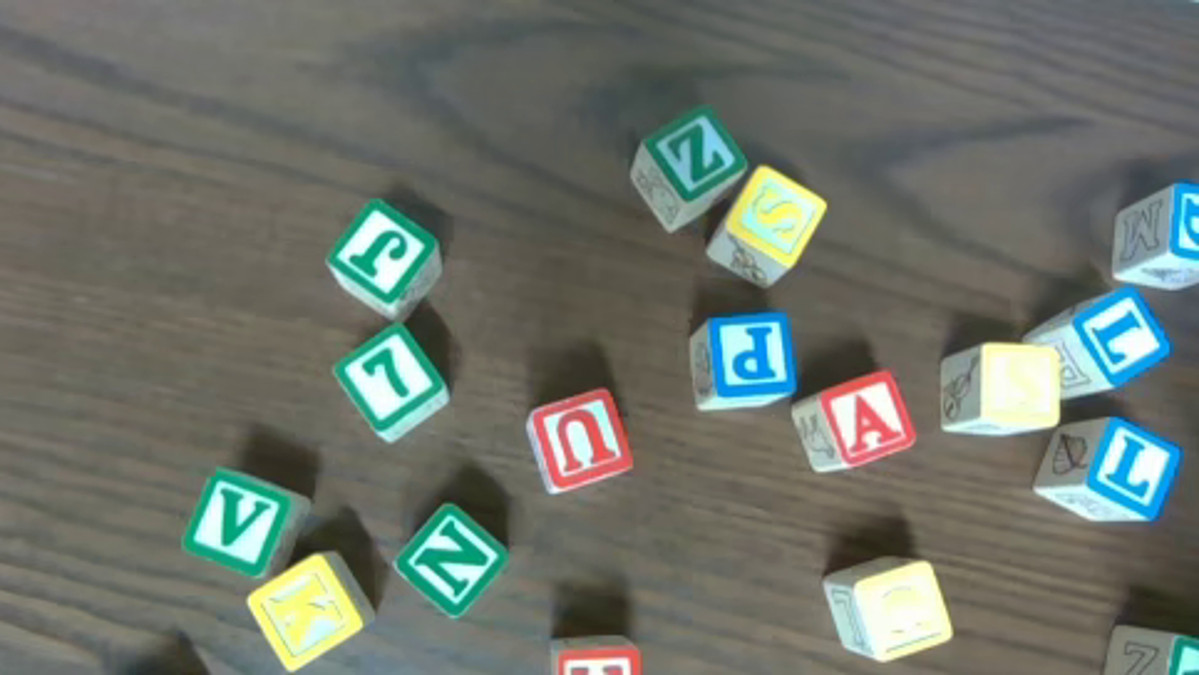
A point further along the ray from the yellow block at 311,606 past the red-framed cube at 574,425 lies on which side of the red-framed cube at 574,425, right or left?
right
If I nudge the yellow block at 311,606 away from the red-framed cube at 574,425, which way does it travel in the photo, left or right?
left
